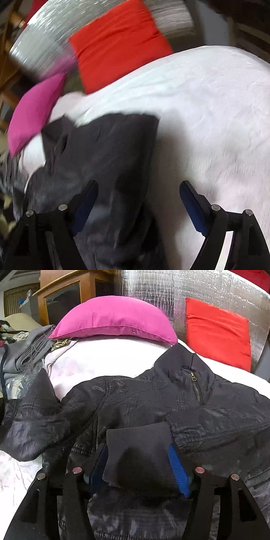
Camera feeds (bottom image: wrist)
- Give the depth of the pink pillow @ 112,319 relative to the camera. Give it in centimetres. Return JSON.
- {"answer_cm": 28.1}
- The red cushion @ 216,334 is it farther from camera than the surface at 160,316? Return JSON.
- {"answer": true}
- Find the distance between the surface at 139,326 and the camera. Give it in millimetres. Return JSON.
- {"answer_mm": 282}
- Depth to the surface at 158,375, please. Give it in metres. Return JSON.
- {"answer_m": 0.291}
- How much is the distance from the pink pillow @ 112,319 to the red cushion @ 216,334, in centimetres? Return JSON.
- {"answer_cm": 48.4}
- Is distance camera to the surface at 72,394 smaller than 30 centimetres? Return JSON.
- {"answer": true}
